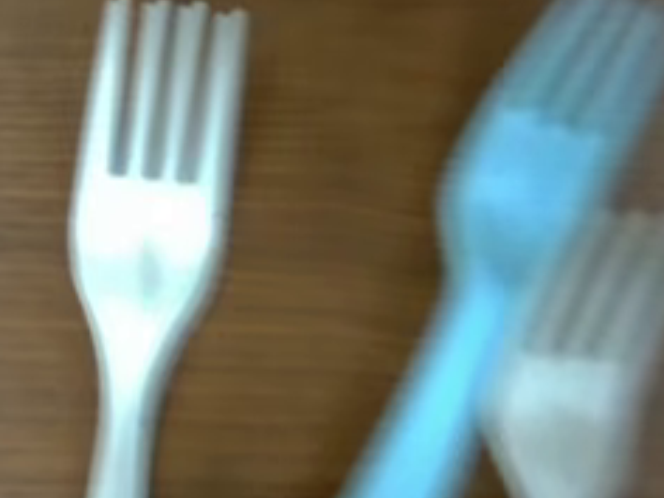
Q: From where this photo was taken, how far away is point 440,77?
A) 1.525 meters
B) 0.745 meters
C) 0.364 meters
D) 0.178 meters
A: D
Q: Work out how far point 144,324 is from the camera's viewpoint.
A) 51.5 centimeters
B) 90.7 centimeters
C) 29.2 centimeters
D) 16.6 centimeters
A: D
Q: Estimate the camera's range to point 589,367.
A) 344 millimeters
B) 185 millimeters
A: B
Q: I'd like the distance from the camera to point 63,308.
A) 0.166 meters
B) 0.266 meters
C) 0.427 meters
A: A
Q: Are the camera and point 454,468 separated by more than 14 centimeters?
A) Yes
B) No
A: A
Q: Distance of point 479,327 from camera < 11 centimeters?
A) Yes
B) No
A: B
